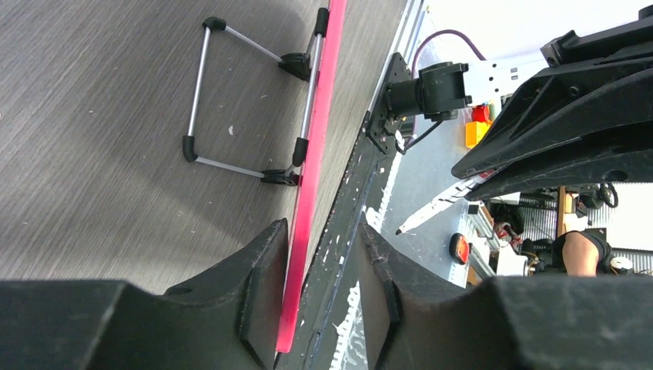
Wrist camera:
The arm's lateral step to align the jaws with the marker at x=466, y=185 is 9 cm to the right.
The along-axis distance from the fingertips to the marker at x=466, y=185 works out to 6 cm.
